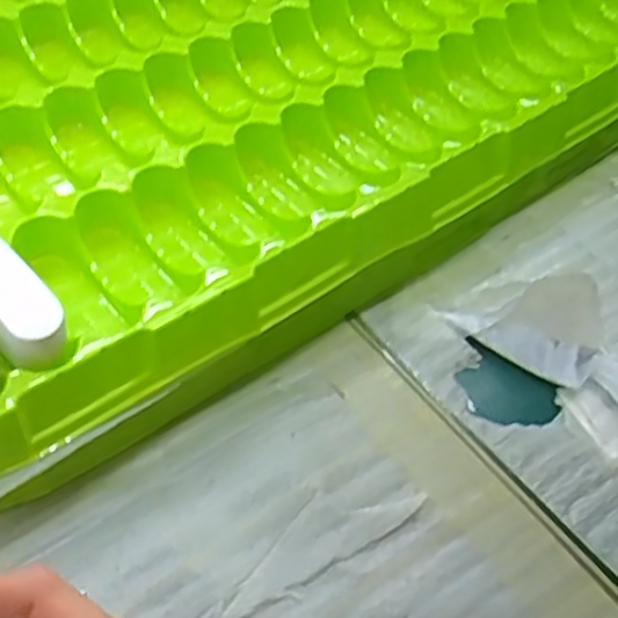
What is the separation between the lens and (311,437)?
0.344m

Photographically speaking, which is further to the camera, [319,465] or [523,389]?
[523,389]

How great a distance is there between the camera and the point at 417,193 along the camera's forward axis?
1.251 ft

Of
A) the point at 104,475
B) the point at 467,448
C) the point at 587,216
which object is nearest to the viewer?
the point at 104,475

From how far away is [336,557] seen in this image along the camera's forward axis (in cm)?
31.3

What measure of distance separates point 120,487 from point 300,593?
87mm

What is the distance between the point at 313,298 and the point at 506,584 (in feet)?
0.482

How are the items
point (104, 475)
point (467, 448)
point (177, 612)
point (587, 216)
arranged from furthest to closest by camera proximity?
point (587, 216), point (467, 448), point (104, 475), point (177, 612)

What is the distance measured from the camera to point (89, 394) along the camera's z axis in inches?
11.14

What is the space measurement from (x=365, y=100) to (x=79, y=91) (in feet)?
0.511

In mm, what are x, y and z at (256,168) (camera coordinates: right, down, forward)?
(-29, -74, 405)

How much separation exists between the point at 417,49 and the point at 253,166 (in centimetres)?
12.5

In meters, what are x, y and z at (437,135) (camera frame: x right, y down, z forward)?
(0.067, -0.094, 0.437)

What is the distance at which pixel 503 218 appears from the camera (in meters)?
0.459

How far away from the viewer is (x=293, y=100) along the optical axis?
16.23 inches

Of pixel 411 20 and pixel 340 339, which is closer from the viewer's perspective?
pixel 340 339

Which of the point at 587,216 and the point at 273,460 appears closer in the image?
the point at 273,460

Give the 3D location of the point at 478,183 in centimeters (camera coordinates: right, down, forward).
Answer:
(8.6, -6.5, 42.2)

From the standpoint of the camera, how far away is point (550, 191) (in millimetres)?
492

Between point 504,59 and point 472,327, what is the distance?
193 mm

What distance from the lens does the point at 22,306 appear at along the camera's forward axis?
269mm

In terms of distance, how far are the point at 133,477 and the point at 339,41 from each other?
0.321m

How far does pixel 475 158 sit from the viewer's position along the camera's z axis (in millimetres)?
414
